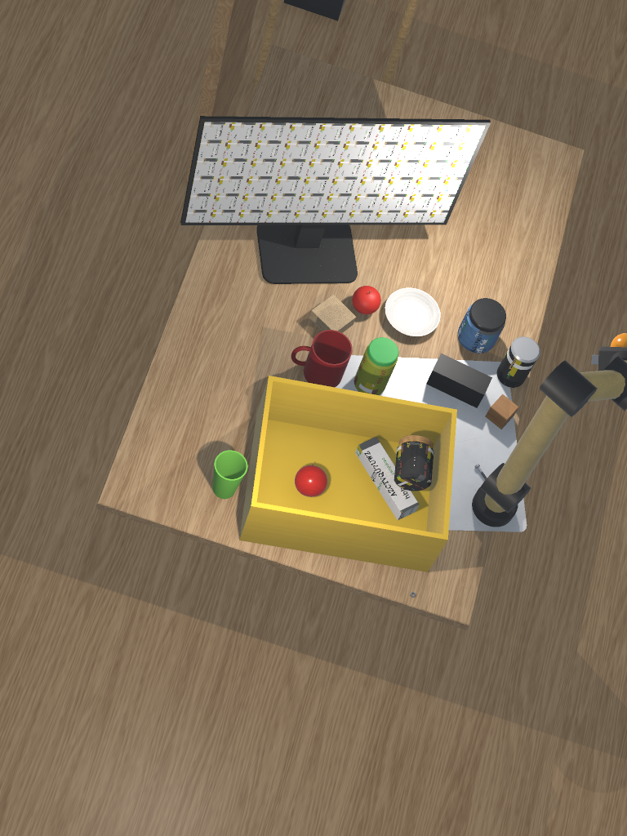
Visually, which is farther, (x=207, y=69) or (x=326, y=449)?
(x=207, y=69)

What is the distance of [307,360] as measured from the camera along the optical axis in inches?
139.22

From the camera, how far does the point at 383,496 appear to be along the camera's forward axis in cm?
346.3

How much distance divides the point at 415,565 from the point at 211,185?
2.968 ft

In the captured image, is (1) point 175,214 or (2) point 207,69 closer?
(2) point 207,69

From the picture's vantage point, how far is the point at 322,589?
13.519 feet

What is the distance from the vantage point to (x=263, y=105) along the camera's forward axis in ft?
12.805

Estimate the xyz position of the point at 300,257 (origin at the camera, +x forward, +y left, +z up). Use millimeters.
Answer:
(3707, 29, 364)

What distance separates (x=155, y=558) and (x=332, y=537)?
35.18 inches

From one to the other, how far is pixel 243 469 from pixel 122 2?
2101 millimetres

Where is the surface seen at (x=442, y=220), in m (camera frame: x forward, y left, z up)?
(3.670, -0.289, 0.443)

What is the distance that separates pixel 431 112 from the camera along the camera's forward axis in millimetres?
3985

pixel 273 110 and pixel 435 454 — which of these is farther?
pixel 273 110

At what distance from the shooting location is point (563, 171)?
3.972 meters

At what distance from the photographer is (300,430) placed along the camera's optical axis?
350.6 cm

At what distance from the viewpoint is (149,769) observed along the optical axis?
150.77 inches

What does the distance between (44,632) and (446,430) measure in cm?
116.7
